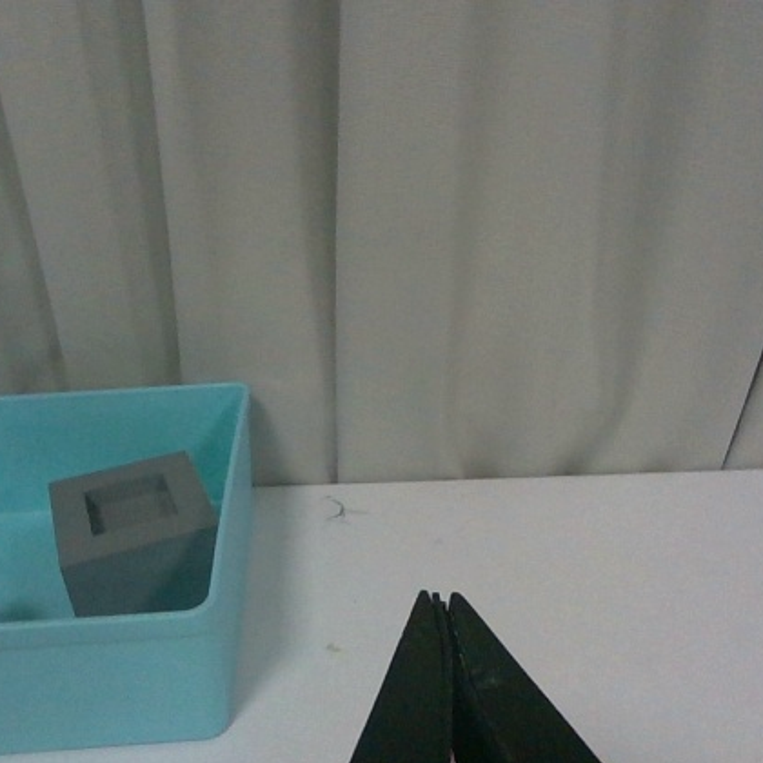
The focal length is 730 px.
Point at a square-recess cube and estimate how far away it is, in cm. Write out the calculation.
Pixel: (137, 525)
Endpoints: (58, 552), (217, 524)
Size in pixels = sqrt((217 - 58)^2 + (552 - 524)^2) = 161 px
True size: about 8.9 cm
Distance = focal length * true size / size in pixels = 730 * 8.9 / 161 = 40.4 cm
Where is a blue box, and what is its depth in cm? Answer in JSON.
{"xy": [95, 680], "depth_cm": 35.5}
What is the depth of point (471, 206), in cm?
47.0
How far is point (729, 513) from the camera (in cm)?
56.1
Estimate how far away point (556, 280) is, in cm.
50.7
